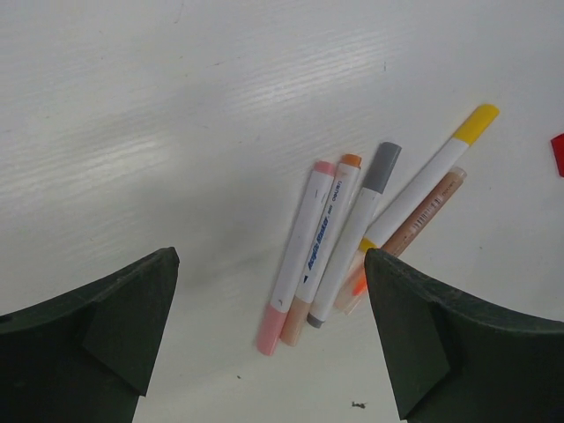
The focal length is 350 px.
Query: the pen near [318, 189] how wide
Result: 1.4 cm
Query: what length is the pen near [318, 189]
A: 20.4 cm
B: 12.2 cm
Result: B
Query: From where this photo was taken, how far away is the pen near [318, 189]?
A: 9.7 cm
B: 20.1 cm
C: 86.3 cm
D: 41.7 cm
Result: B
